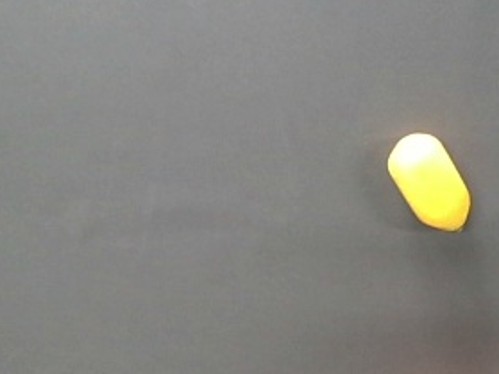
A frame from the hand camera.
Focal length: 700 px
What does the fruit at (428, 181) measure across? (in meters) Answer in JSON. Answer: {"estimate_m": 0.047}
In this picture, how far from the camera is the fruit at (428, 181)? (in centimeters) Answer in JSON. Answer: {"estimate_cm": 53.8}
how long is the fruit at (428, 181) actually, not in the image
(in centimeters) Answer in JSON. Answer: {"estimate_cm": 8.8}
